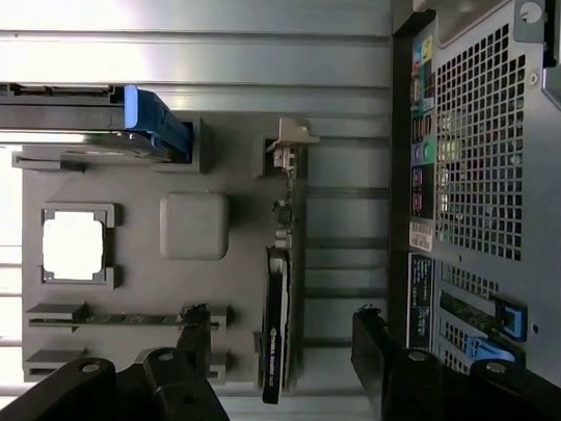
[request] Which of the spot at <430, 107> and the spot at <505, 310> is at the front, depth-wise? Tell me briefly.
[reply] Should be the spot at <505, 310>.
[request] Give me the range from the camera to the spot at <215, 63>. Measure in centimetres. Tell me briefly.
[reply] It's about 31.2 centimeters away.
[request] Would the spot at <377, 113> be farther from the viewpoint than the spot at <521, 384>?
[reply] yes
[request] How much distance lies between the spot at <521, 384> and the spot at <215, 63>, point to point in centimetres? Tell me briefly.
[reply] Around 28.5 centimeters.
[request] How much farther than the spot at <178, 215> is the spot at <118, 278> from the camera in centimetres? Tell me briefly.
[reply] 13.6 centimeters, approximately.
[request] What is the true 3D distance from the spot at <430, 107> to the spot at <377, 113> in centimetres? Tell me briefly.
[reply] That's roughly 5.1 centimeters.
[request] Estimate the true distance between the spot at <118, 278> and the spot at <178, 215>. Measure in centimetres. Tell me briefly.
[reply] Looks like 16.6 centimeters.
